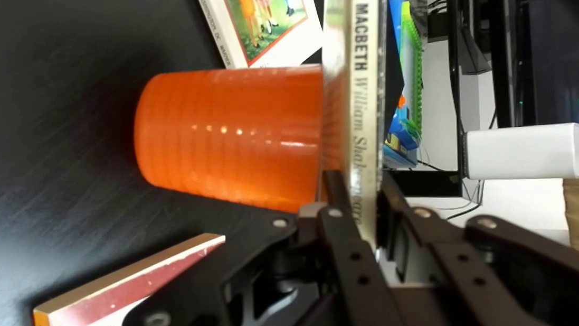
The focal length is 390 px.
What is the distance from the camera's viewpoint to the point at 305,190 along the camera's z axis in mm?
169

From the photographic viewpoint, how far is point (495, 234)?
115 mm

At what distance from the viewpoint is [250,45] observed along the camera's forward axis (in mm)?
285

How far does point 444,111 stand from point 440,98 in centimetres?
4.2

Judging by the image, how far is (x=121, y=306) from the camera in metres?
0.18

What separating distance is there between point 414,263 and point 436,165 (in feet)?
3.54

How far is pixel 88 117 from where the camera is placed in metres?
0.18

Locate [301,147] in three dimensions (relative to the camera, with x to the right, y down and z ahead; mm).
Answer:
(5, -7, 164)

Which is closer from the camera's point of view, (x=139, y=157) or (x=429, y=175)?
(x=139, y=157)

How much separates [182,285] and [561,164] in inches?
32.02

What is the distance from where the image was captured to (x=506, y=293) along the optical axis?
8.5 cm

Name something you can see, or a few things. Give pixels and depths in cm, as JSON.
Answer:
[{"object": "orange cup", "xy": [233, 134], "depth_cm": 17.6}, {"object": "book", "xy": [362, 98], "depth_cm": 12.7}]

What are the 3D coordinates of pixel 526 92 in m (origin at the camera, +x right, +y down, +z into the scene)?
(0.550, -0.165, 0.905)

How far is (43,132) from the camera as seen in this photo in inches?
6.56

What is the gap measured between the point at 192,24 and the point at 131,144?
92 mm

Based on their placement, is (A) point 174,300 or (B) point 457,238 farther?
(B) point 457,238

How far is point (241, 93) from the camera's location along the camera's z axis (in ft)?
0.59

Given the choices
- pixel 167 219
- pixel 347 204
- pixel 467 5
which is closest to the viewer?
pixel 347 204
